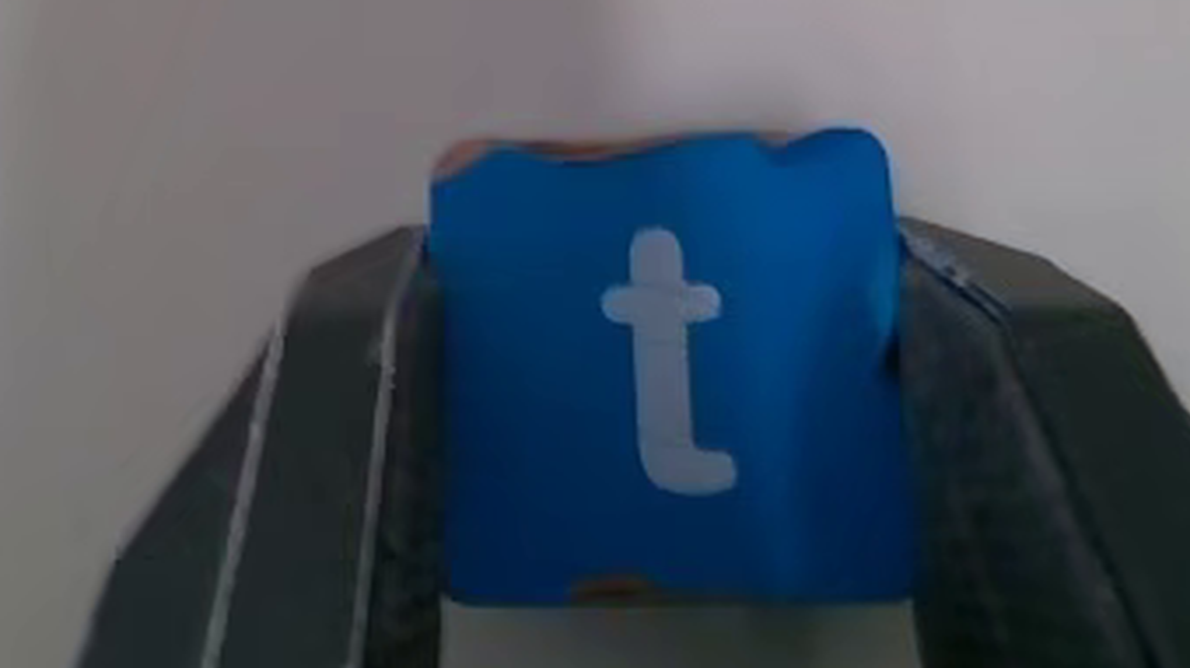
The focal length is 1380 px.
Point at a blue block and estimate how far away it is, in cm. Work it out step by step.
Location: (673, 410)
Endpoints: (661, 145), (681, 596)
Size in the image = √((681 − 661)² + (596 − 145)²) = 451 px
True size ≈ 3.1 cm
Distance from the camera = focal length × true size ÷ size in the image = 1380 × 3.1 ÷ 451 = 9.5 cm
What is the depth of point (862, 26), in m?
0.102
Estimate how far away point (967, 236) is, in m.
0.093
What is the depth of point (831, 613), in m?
0.090
